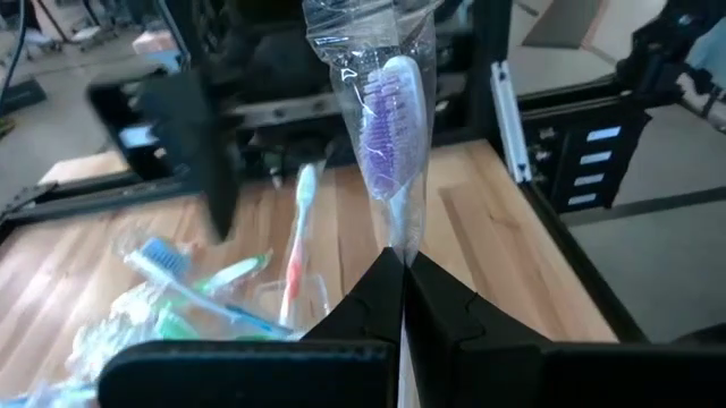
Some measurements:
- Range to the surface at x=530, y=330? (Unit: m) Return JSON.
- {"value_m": 0.061}
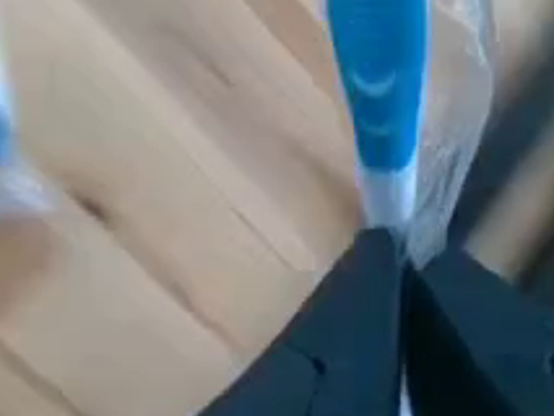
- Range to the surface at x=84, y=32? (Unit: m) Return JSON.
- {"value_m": 0.261}
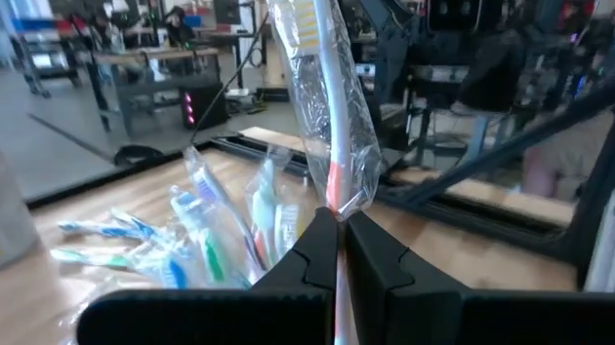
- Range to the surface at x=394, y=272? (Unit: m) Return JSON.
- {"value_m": 0.064}
